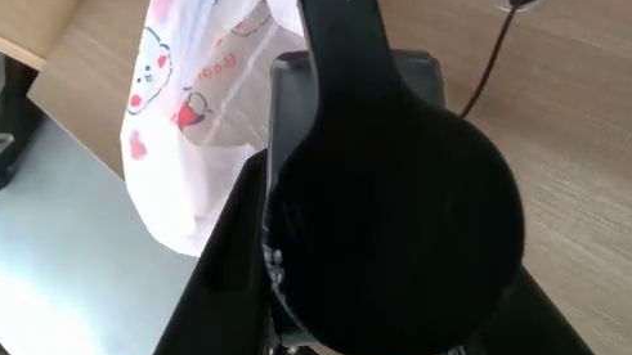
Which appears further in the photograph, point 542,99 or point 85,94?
point 85,94

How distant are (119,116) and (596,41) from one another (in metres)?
0.54

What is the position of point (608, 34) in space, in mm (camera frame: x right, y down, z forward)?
(245, -121, 359)

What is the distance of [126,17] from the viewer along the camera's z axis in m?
0.59

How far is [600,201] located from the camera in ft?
1.10

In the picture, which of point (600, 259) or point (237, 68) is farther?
point (237, 68)

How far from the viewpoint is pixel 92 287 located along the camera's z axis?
137.3cm

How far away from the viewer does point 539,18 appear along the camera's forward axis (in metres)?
0.38

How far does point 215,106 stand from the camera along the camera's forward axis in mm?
492

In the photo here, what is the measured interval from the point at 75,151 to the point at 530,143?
1622 millimetres

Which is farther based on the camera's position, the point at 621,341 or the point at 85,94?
the point at 85,94

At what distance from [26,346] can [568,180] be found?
171.4cm

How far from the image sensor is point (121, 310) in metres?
1.31

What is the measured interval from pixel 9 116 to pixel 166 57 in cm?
148.3

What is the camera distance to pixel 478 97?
38.9cm

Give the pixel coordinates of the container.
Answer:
[394,212]

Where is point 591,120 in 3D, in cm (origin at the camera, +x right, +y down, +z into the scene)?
(22.6, -4.7, 35.0)

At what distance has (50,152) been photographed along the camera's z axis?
1.59 metres
